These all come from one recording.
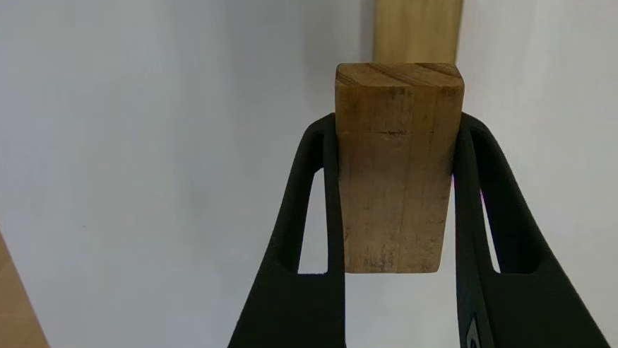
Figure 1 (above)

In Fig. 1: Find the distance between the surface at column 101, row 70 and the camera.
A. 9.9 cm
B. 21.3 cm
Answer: B. 21.3 cm
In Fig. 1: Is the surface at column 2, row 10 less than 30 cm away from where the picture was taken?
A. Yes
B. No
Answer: A. Yes
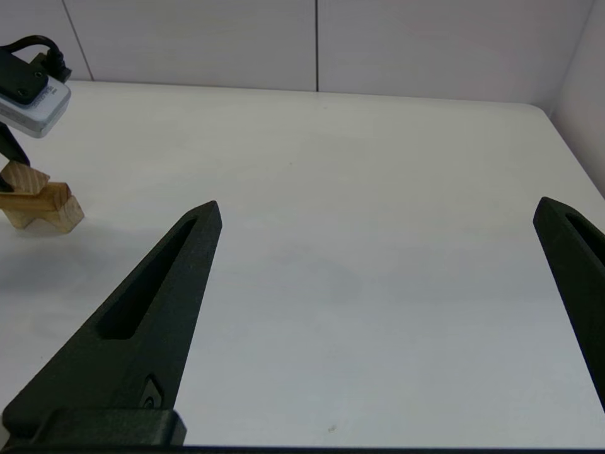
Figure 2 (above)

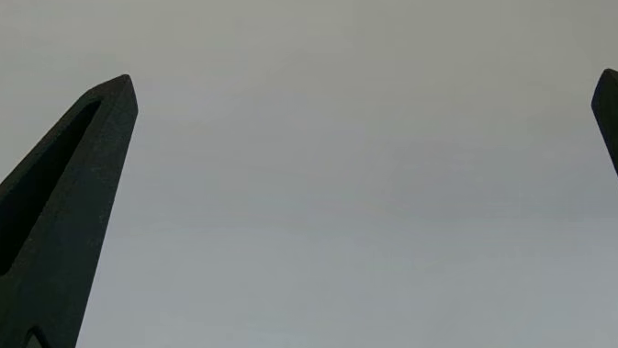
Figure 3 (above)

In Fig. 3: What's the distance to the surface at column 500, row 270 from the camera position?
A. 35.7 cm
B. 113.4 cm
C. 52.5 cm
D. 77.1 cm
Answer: A. 35.7 cm
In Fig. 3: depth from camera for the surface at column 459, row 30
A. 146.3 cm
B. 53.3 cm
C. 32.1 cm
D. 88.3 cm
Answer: B. 53.3 cm
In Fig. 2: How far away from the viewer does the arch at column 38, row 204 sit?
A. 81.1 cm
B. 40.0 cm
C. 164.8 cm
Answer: B. 40.0 cm
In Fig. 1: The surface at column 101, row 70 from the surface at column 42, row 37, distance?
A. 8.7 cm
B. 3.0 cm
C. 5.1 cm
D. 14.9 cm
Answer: B. 3.0 cm
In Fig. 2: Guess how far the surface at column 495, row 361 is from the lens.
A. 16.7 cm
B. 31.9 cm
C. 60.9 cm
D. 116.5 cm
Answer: B. 31.9 cm
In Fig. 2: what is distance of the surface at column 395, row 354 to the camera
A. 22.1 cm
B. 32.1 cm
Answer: B. 32.1 cm
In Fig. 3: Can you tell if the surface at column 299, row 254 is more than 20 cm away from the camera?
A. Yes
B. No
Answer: A. Yes
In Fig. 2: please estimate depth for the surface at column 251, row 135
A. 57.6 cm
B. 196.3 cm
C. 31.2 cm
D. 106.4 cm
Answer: A. 57.6 cm
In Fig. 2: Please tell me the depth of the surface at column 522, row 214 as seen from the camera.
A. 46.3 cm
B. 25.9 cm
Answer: A. 46.3 cm
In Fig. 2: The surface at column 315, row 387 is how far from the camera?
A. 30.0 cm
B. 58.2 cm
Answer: A. 30.0 cm
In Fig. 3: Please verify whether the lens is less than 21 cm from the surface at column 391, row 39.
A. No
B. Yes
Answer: A. No
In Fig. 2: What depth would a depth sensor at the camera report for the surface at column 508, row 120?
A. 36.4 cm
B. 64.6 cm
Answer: B. 64.6 cm
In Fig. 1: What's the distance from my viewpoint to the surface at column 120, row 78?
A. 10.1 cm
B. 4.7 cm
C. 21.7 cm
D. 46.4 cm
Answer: C. 21.7 cm
